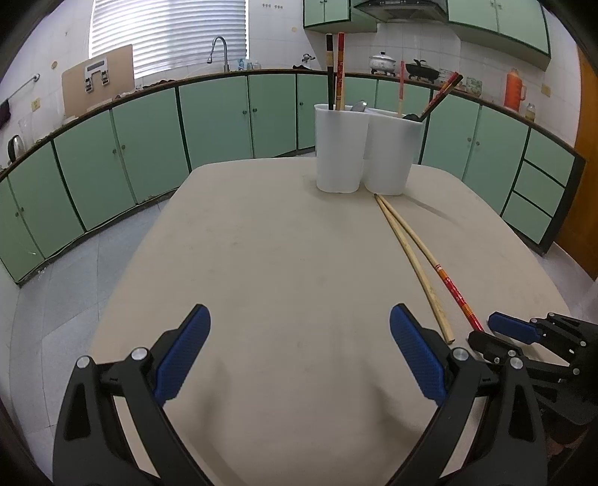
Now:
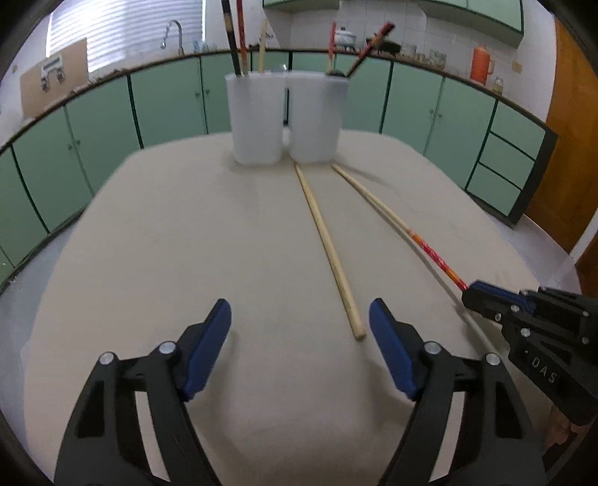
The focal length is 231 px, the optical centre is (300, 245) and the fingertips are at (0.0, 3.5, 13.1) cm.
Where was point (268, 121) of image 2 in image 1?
[353, 153]
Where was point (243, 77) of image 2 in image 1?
[334, 112]
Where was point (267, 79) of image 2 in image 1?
[354, 115]
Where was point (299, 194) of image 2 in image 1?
[384, 223]
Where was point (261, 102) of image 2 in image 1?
[347, 136]
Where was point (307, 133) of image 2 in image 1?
[383, 167]
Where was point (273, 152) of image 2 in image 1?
[354, 183]
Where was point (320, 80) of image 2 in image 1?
[400, 121]
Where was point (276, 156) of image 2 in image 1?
[356, 187]
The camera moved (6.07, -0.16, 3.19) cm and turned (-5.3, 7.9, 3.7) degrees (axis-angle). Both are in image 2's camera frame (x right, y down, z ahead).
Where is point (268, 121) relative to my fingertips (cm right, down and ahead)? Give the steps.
Same point in image 1: (353, 153)
Lens distortion: too large to triangulate
Estimated depth ≈ 24.7 cm
Right of the camera ≈ -3.8 cm
Down from the camera ≈ -14.9 cm
From the fingertips = (right, down, depth) - fingertips = (-3.8, -14.9, 24.7) - (0.0, 3.5, 13.1) = (-3.8, -18.4, 11.6) cm
Between the fingers? no
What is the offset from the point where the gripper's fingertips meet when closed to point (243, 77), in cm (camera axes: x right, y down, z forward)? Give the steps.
Same point in image 1: (334, 112)
Lens distortion: too large to triangulate
Estimated depth ≈ 19.7 cm
Right of the camera ≈ -6.3 cm
Down from the camera ≈ -18.4 cm
From the fingertips = (right, down, depth) - fingertips = (-6.3, -18.4, 19.7) - (0.0, 3.5, 13.1) = (-6.3, -21.9, 6.6) cm
Between the fingers? no
